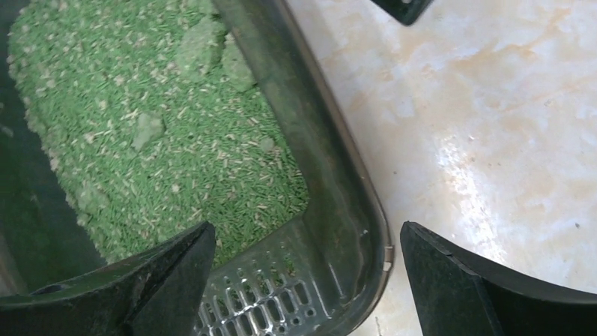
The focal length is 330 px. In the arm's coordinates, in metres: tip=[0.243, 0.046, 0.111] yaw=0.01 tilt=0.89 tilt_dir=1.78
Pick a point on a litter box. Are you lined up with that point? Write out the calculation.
Litter box: pixel (292, 294)
Where the gripper would land if lowered vertically: (316, 223)
Gap right in the image ≈ -0.016 m
Gap up in the image ≈ -0.041 m
Image right, in the arm's axes = (cos(yaw), sin(yaw)) = (cos(0.01), sin(0.01)) = (1.000, 0.010)
Image up, in the arm's axes = (-sin(yaw), cos(yaw)) = (-0.010, 1.000)
Move = gap right × image right + gap up × image up = -0.016 × (1.000, 0.010) + (-0.041) × (-0.010, 1.000) = (-0.016, -0.041) m
Goal = tip + move = (0.243, 0.046) + (-0.016, -0.041) = (0.227, 0.005) m
Distance to move = √((-0.016)² + (-0.041)²) = 0.044 m
Lined up (within 0.02 m)? 0.044 ≥ 0.02, so no
